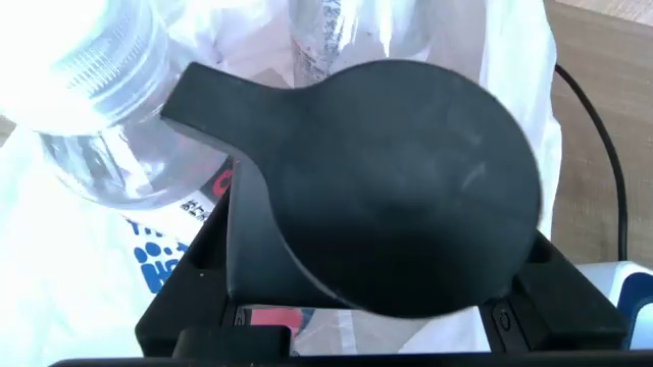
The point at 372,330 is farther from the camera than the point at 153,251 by 4 cm.
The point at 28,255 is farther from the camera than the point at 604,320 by 13 cm.
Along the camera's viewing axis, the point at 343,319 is 23 cm out.
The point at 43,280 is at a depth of 19 cm.
